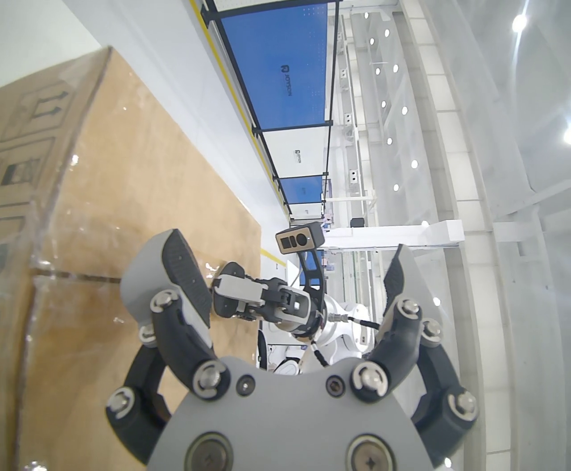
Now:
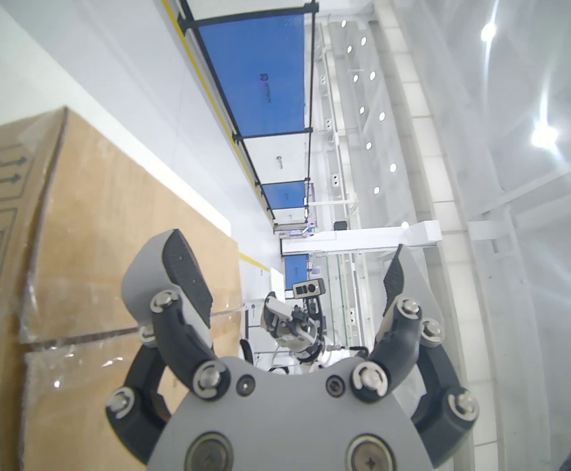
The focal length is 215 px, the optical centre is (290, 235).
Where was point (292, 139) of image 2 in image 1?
[312, 133]
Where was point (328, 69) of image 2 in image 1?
[349, 62]
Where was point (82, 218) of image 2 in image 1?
[115, 159]
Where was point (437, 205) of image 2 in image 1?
[460, 204]
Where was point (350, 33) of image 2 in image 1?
[373, 25]
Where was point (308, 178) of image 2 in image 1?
[326, 173]
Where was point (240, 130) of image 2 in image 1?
[259, 123]
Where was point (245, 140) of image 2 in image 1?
[264, 133]
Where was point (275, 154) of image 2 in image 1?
[293, 148]
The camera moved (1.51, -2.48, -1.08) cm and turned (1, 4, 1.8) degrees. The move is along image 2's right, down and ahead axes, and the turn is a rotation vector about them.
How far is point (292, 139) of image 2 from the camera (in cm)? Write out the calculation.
In image 1: (312, 133)
Lens distortion: small
Without the rotation = (312, 133) rotated by (-1, -4, -1.8) degrees = (294, 138)
Parallax in x = 294 - 292 = 2 px, too small to triangulate
Depth by eye ≈ 316.5 cm
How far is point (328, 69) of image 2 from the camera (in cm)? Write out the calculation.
In image 1: (349, 62)
Lens distortion: too large to triangulate
Depth by eye ≈ 618.8 cm
